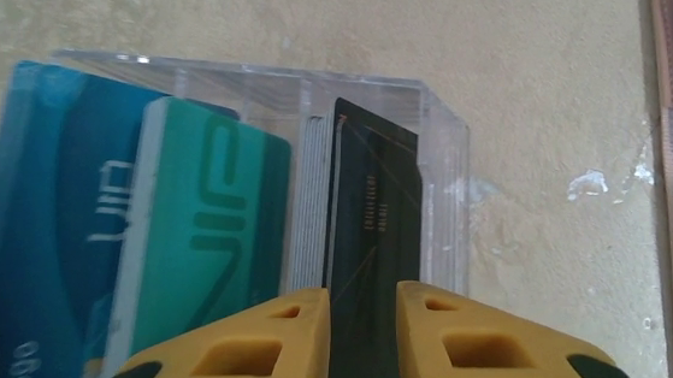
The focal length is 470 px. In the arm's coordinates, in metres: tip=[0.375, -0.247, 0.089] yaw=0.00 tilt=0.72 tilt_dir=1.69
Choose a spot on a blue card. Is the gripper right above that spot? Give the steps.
Blue card: pixel (47, 243)
Where the gripper would land: (369, 292)
Offset right in the image ≈ -0.074 m
Offset up in the image ≈ 0.011 m
Image right, in the arm's axes = (cos(yaw), sin(yaw)) = (cos(0.00), sin(0.00)) = (1.000, 0.000)
Image up, in the arm's axes = (-sin(yaw), cos(yaw)) = (0.000, 1.000)
Move = offset right * image right + offset up * image up = -0.074 * (1.000, 0.000) + 0.011 * (0.000, 1.000) = (-0.074, 0.011) m
New position = tip + move = (0.375, -0.247) + (-0.074, 0.011) = (0.301, -0.236) m
Distance to move = sqrt((-0.074)^2 + 0.011^2) = 0.075 m
Lined up (within 0.02 m)? 0.075 >= 0.02, so no
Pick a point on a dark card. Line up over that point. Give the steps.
Dark card: pixel (377, 195)
Where the gripper would land: (369, 292)
Offset right in the image ≈ 0.002 m
Offset up in the image ≈ 0.025 m
Image right, in the arm's axes = (cos(yaw), sin(yaw)) = (cos(0.00), sin(0.00)) = (1.000, 0.000)
Image up, in the arm's axes = (-sin(yaw), cos(yaw)) = (0.000, 1.000)
Move = offset right * image right + offset up * image up = 0.002 * (1.000, 0.000) + 0.025 * (0.000, 1.000) = (0.002, 0.025) m
New position = tip + move = (0.375, -0.247) + (0.002, 0.025) = (0.377, -0.222) m
Distance to move = sqrt(0.002^2 + 0.025^2) = 0.025 m
Lined up to begin with (within 0.02 m)? 0.025 >= 0.02, so no
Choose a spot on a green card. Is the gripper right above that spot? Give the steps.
Green card: pixel (204, 219)
Where the gripper would land: (369, 292)
Offset right in the image ≈ -0.042 m
Offset up in the image ≈ 0.018 m
Image right, in the arm's axes = (cos(yaw), sin(yaw)) = (cos(0.00), sin(0.00)) = (1.000, 0.000)
Image up, in the arm's axes = (-sin(yaw), cos(yaw)) = (0.000, 1.000)
Move = offset right * image right + offset up * image up = -0.042 * (1.000, 0.000) + 0.018 * (0.000, 1.000) = (-0.042, 0.018) m
New position = tip + move = (0.375, -0.247) + (-0.042, 0.018) = (0.333, -0.229) m
Distance to move = sqrt((-0.042)^2 + 0.018^2) = 0.046 m
Lined up (within 0.02 m)? 0.046 >= 0.02, so no
